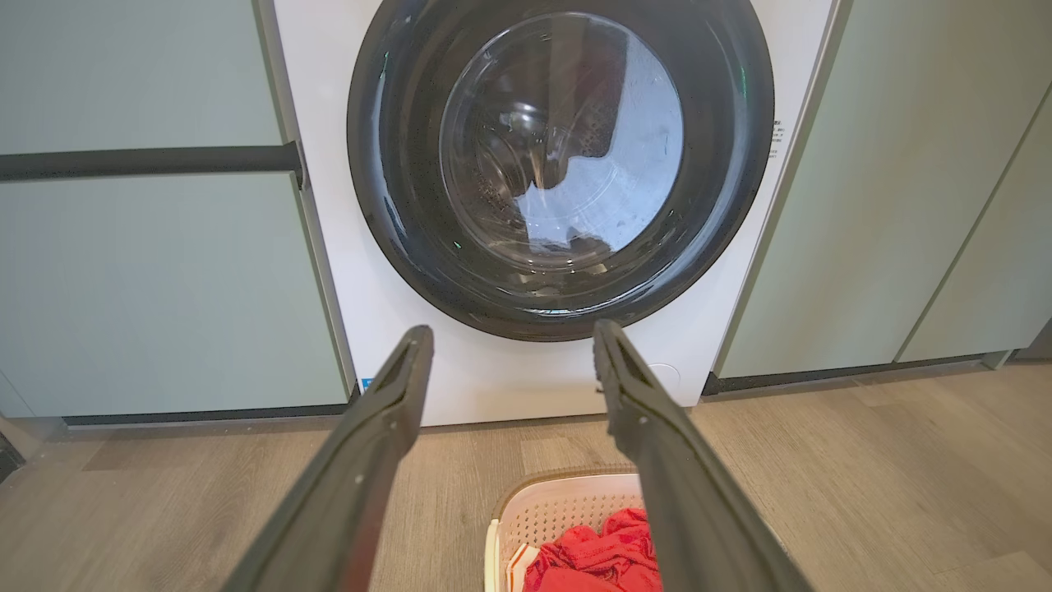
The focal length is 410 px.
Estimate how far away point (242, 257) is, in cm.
50.9
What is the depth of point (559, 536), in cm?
52.8
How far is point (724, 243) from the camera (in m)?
0.530
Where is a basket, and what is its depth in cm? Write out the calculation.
Location: (553, 504)
Opposite edges: (485, 557), (618, 473)
Apparent size = √((618 − 485)² + (557 − 473)²) = 157 px
Real size ≈ 18.7 cm
Distance = focal length × real size ÷ apparent size = 410 × 18.7 ÷ 157 = 48.8 cm
